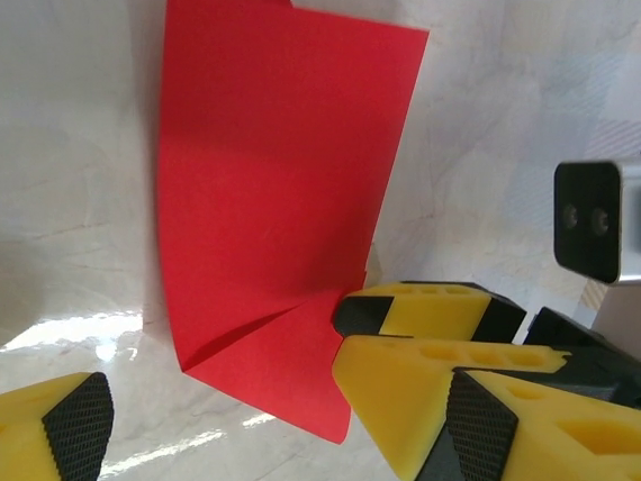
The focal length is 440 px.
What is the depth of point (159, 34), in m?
0.100
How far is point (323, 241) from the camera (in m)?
0.160
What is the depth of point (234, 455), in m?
0.171
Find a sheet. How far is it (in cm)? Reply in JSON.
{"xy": [270, 159], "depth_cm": 13.1}
